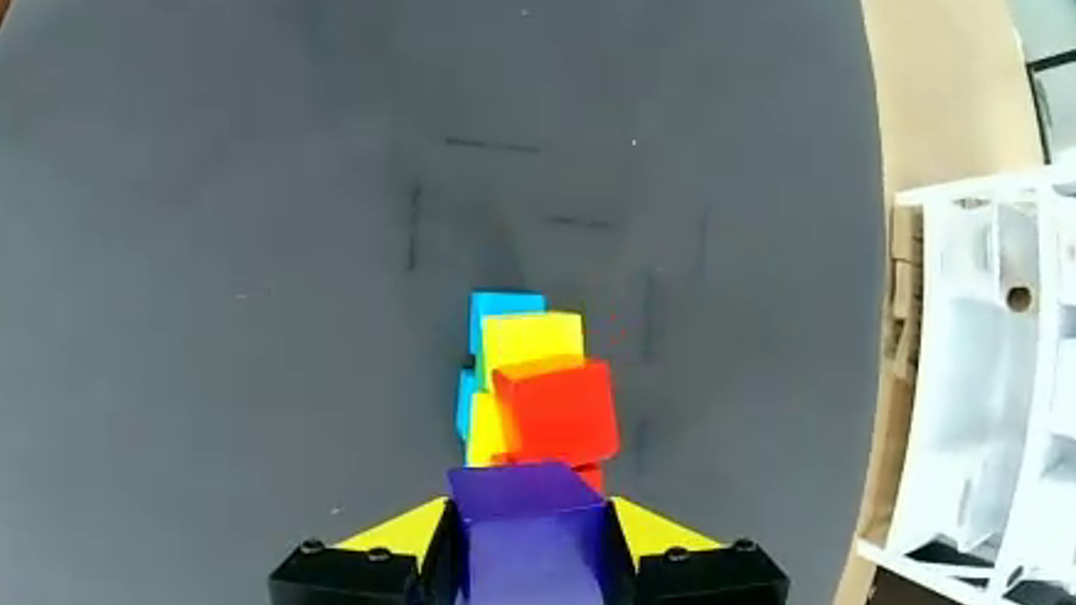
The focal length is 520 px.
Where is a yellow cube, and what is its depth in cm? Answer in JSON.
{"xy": [513, 335], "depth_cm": 17.7}
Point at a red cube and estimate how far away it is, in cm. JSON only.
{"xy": [557, 409], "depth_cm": 15.1}
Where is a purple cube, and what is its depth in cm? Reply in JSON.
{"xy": [535, 520], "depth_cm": 9.5}
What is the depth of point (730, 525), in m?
0.307
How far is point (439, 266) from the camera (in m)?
0.252
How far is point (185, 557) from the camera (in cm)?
21.4
